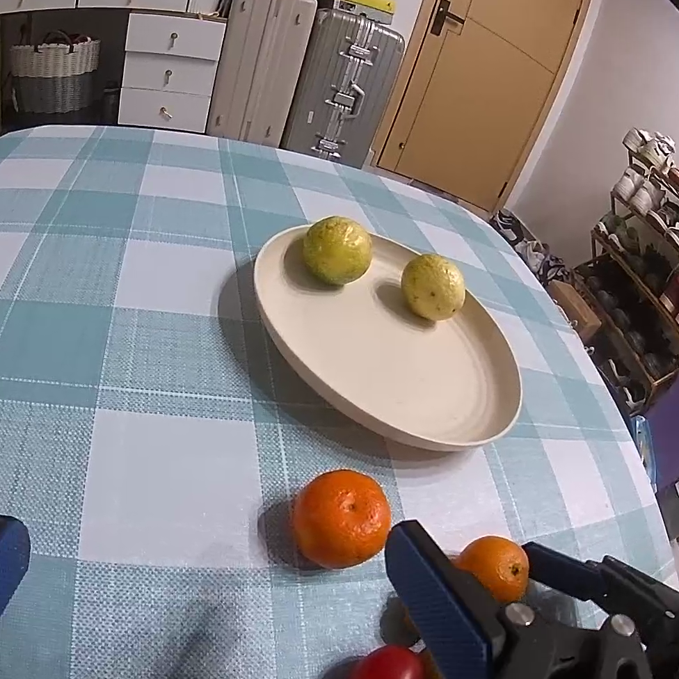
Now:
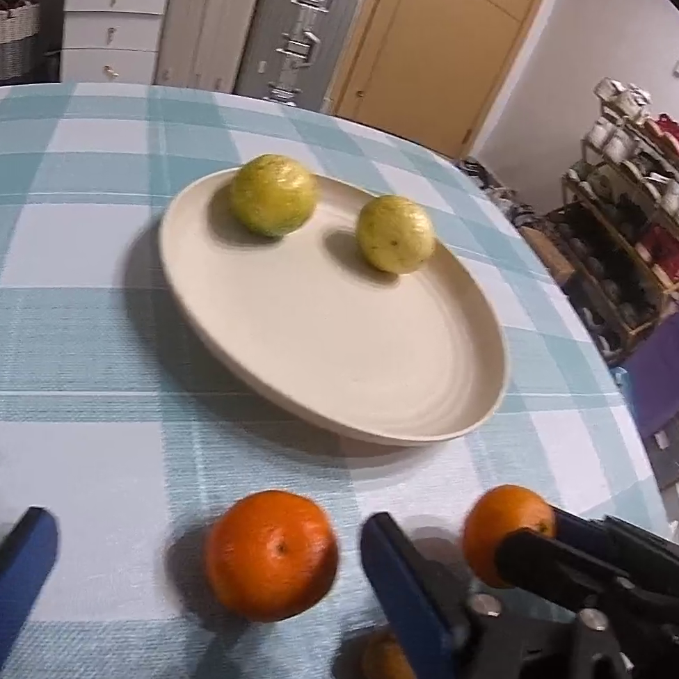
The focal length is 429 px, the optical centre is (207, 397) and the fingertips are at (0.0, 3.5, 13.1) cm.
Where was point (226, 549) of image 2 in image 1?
[309, 506]
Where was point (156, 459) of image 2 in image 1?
[250, 449]
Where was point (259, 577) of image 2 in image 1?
[335, 526]
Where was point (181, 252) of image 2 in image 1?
[267, 293]
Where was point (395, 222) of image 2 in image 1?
[433, 277]
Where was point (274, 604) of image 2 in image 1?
[345, 548]
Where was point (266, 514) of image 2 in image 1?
[339, 482]
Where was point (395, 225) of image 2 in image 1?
[433, 279]
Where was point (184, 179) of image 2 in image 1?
[260, 230]
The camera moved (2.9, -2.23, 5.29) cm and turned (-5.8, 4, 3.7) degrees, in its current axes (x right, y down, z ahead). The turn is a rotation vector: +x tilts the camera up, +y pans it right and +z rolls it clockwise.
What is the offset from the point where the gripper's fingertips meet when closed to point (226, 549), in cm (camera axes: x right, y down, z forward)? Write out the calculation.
Same point in image 1: (309, 506)
Lens distortion: small
With the camera's turn undone = (309, 506) rotated by (5.8, -4, -3.7) degrees = (281, 454)
Disparity in y = 454 - 549 = -95 px
Pixels from centre = 454 - 397 = 57 px
Depth = (focal length · move down - pixels from centre · move ahead) / disparity = (429 · (-2.23) - 57 · 5.29) / (-95) = (-956.67 - 301.53) / (-95) = -1258.2 / (-95) = 13.2 cm
Right of the camera ≈ 0.6 cm
Down from the camera ≈ 4.9 cm
From the fingertips = (right, down, depth) - fingertips = (0.6, 4.9, 13.2) - (0.0, 3.5, 13.1) = (0.6, 1.4, 0.1) cm
Between the fingers? maybe
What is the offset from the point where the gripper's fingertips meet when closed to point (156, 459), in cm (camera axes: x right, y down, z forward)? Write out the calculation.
Same point in image 1: (250, 449)
Lens distortion: small
With the camera's turn undone = (250, 449) rotated by (5.8, -4, -3.7) degrees = (222, 403)
Disparity in x = 222 - 156 = 66 px
Pixels from centre = 222 - 207 = 15 px
Depth = (focal length · move right - pixels from centre · move ahead) / disparity = (429 · 2.9 - 15 · 5.29) / 66 = (1244.1 - 79.35) / 66 = 1164.75 / 66 = 17.6 cm
Right of the camera = (x - centre x) · depth / focal length = (156 - 207) · 17.6 / 429 = -2.1 cm
Down from the camera = (y - centre y) · depth / focal length = (459 - 397) · 17.6 / 429 = 2.5 cm
From the fingertips = (right, down, depth) - fingertips = (-2.1, 2.5, 17.6) - (0.0, 3.5, 13.1) = (-2.1, -1.0, 4.5) cm
Between the fingers? no
